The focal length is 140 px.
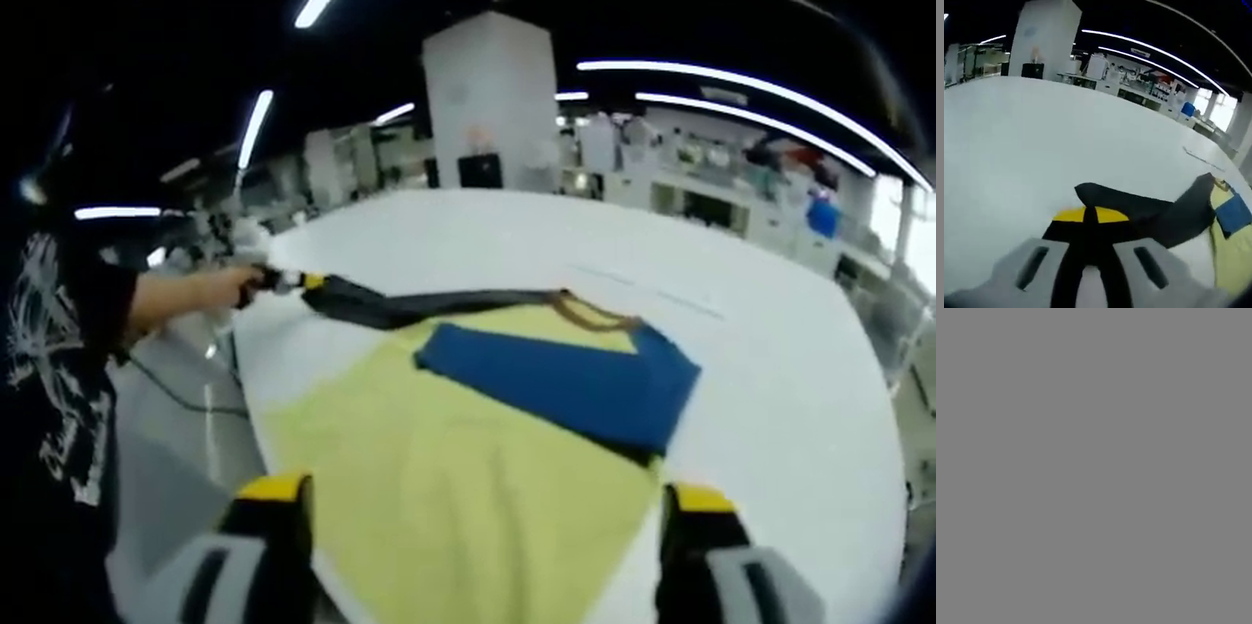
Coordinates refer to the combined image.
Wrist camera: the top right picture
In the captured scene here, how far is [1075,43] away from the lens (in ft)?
15.44

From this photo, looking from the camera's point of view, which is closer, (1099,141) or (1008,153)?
(1008,153)

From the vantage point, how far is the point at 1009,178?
0.540 ft

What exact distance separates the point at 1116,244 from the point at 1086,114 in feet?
1.44

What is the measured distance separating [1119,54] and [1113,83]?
4673mm

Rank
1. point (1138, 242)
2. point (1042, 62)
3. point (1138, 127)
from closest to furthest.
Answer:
point (1138, 242) < point (1138, 127) < point (1042, 62)

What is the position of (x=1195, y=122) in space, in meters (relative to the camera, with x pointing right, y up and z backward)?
(1.896, 0.594, -2.078)

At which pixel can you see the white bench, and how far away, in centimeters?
(1006, 142), 22.5 centimeters

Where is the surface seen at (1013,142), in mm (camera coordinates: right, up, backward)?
(-166, 22, -230)

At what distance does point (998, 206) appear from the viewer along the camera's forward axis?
0.12 meters

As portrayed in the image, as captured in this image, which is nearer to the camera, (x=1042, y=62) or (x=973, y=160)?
(x=973, y=160)

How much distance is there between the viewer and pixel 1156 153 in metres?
0.36

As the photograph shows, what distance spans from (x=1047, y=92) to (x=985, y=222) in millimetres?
677

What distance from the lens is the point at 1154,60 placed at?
4.93m

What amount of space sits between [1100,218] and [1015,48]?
308.6 cm

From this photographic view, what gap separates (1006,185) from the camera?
15.5 cm

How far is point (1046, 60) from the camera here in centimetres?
196.2

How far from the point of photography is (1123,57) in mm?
5137
